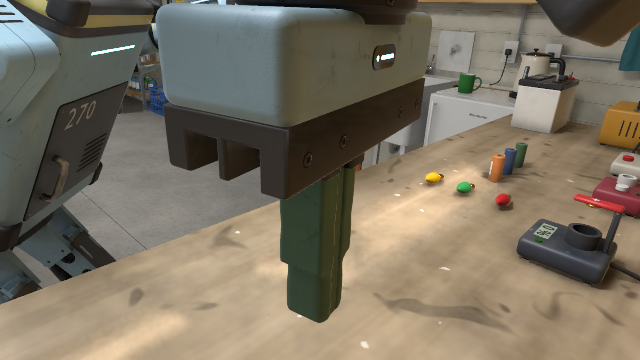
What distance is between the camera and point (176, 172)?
3.202 meters

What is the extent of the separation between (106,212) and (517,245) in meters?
2.542

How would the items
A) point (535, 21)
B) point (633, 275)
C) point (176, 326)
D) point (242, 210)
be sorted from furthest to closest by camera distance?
point (242, 210), point (535, 21), point (633, 275), point (176, 326)

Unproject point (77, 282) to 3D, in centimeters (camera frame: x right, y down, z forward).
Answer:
(-30.7, 13.0, 50.9)

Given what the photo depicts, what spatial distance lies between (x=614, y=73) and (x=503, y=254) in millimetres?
1967

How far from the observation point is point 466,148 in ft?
3.632

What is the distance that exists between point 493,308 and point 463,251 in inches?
5.07

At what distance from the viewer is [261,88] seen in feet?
0.324

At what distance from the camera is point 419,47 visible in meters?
0.167

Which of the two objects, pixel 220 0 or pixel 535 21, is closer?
pixel 220 0

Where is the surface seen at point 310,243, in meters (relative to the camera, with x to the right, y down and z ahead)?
(-0.004, 0.026, 0.165)

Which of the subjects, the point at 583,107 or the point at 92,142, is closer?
the point at 92,142

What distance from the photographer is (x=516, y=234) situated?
2.193 feet

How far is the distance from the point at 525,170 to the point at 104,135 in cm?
97.2

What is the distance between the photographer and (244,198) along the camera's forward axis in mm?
2806

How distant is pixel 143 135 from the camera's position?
4092 mm

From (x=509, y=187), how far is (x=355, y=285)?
1.649ft

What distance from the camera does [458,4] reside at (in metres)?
2.470

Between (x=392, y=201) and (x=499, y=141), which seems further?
(x=499, y=141)

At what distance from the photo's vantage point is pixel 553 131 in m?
1.299

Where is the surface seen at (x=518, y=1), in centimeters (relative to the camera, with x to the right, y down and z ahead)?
(103.0, -92.6, 209.0)

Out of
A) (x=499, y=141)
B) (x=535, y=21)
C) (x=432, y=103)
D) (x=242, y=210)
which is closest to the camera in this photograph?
(x=499, y=141)

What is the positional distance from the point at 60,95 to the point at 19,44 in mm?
159
